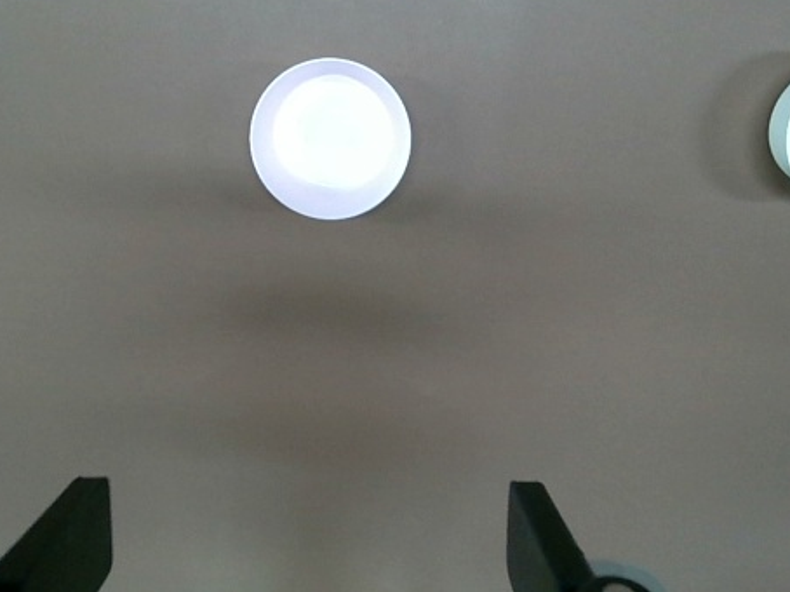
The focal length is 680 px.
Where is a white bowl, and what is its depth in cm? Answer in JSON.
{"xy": [328, 127], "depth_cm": 53.1}
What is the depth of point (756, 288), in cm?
56.5
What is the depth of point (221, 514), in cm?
62.4
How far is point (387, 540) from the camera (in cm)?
63.1
